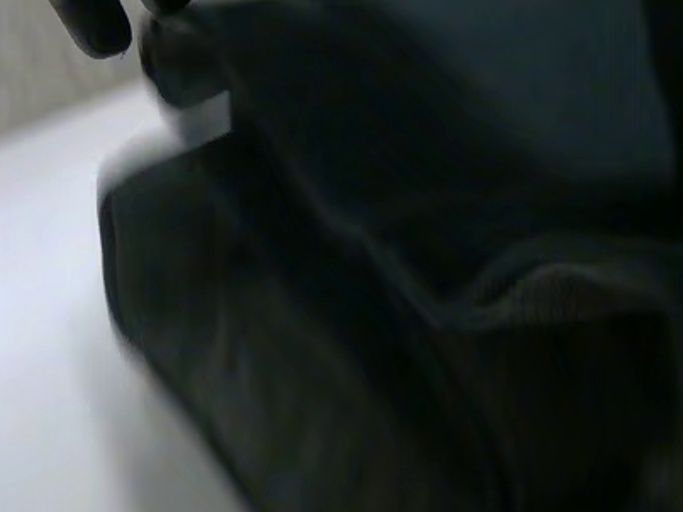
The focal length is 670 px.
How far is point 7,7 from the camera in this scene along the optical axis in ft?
1.727

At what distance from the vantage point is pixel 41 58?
0.552 metres

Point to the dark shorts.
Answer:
(380, 302)

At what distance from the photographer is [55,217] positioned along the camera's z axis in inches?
14.26

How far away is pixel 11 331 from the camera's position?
28.3 cm

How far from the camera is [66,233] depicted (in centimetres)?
34.5

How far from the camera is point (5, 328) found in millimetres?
285

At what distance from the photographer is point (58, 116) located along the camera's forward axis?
0.574 meters

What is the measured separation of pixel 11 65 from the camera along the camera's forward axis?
0.543 meters
